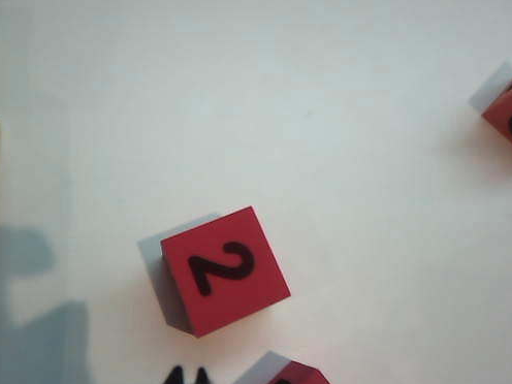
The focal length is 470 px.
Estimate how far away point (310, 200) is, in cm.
30.3
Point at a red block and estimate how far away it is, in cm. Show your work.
Location: (226, 274)
Endpoints: (206, 223), (242, 316)
Size in pixels = √((242 - 206)² + (316 - 223)²) = 100 px
Real size ≈ 4.9 cm
Depth = focal length · real size / size in pixels = 470 · 4.9 / 100 = 23.0 cm
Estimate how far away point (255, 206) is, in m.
0.297
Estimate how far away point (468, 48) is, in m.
0.354
